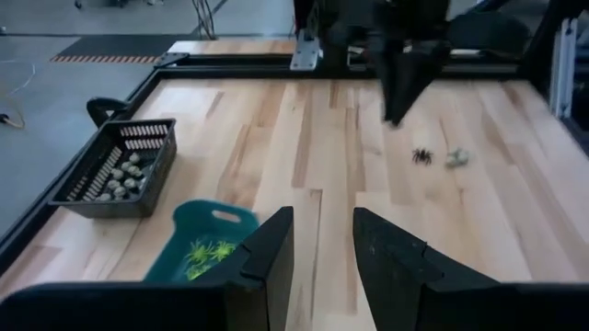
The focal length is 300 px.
Question: How much extra depth does the spot at 269,74 have over the spot at 413,317?
Answer: 53.3cm.

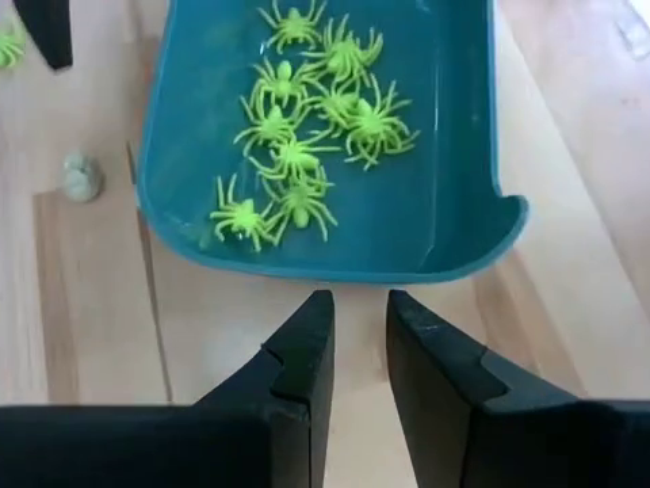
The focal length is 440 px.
Question: How much extra depth does the spot at 220,279 have over the spot at 301,350?
Answer: 9.7cm.

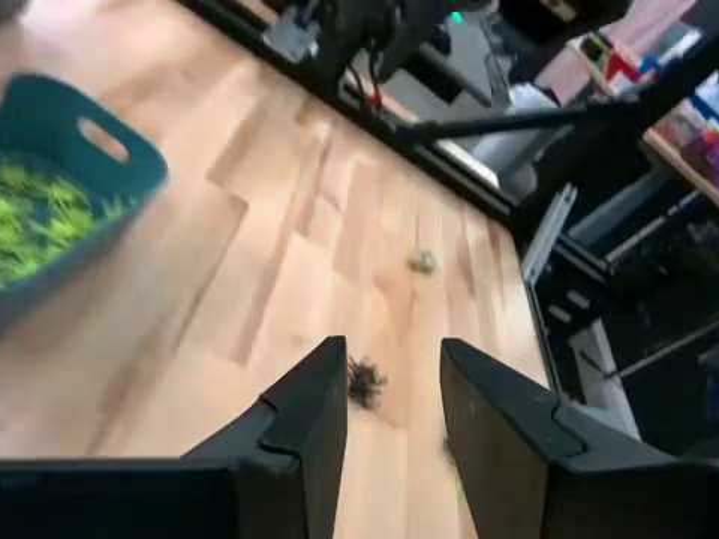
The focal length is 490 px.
Question: How much extra depth does the spot at 415,204 have over the spot at 283,243?
Answer: 19.3cm.

